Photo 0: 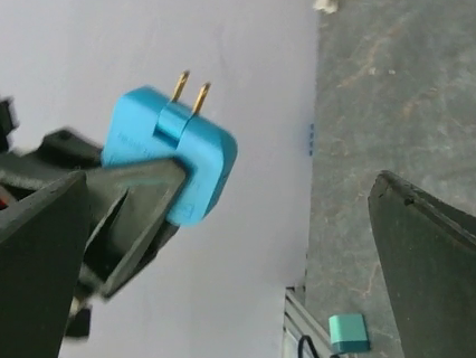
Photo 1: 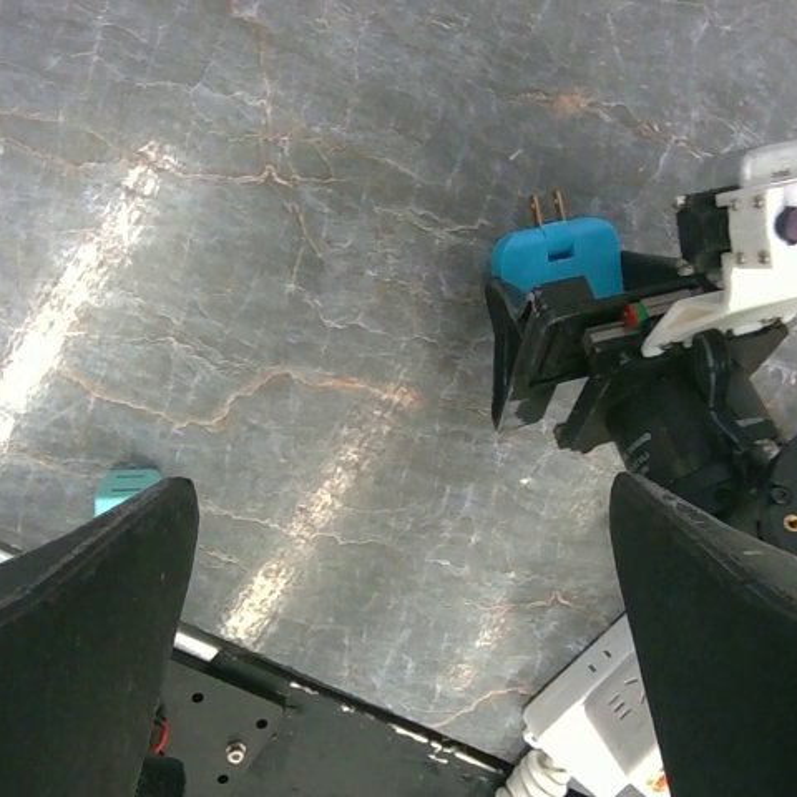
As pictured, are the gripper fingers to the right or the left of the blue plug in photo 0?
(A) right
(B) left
A
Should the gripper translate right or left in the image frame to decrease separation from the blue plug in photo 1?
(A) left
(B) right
B
